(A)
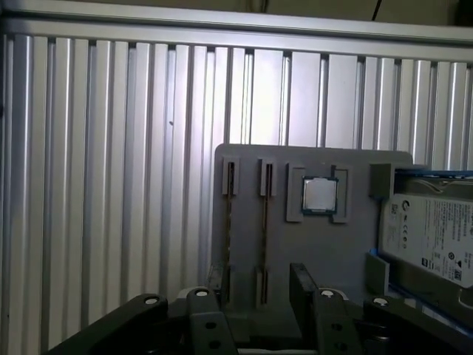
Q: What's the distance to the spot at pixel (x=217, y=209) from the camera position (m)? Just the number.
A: 0.295
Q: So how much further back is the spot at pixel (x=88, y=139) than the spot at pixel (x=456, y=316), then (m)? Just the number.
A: 0.092
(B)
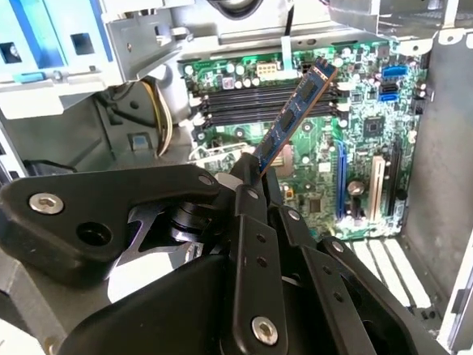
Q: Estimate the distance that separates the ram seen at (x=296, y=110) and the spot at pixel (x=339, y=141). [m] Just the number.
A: 0.217
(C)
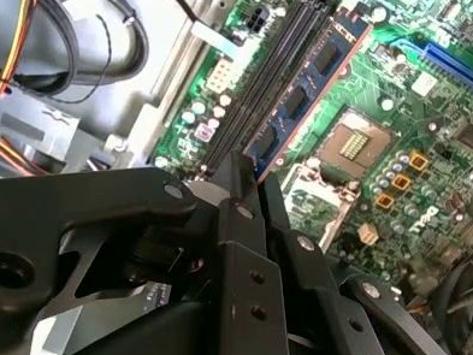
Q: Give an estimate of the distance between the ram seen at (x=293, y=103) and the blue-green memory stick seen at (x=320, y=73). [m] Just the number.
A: 0.014
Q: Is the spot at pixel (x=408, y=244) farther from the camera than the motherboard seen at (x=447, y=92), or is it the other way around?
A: spot at pixel (x=408, y=244)
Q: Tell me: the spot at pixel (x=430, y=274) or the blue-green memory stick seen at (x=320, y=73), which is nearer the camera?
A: blue-green memory stick seen at (x=320, y=73)
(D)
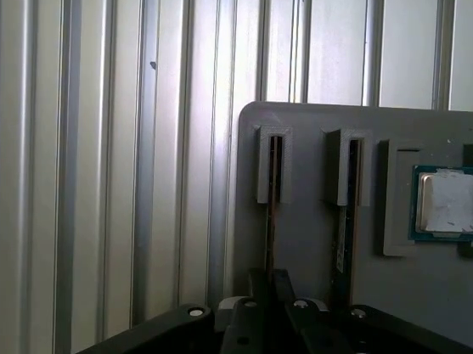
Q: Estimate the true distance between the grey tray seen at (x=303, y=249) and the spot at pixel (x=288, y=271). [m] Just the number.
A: 0.014
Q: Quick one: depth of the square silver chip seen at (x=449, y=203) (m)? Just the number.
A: 0.160
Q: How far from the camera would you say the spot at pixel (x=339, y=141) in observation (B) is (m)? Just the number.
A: 0.344
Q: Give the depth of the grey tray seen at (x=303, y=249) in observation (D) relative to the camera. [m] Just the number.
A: 0.172
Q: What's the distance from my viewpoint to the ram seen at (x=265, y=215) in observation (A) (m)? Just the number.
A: 0.293
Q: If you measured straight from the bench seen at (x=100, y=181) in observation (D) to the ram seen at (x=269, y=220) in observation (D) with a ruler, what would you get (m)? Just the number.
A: 0.090
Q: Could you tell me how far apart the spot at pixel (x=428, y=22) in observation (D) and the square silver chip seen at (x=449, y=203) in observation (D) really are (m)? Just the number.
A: 0.098
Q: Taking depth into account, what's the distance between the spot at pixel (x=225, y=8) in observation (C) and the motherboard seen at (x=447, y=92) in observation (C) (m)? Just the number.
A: 0.153
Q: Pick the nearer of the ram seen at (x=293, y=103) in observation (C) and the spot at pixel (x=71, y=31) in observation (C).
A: ram seen at (x=293, y=103) in observation (C)
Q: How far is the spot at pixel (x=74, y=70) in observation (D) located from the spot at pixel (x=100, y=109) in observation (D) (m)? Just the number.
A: 0.024
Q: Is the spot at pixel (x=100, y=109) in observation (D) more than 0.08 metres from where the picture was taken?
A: Yes.
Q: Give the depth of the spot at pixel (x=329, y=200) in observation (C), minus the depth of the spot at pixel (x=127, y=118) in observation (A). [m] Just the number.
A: 0.051
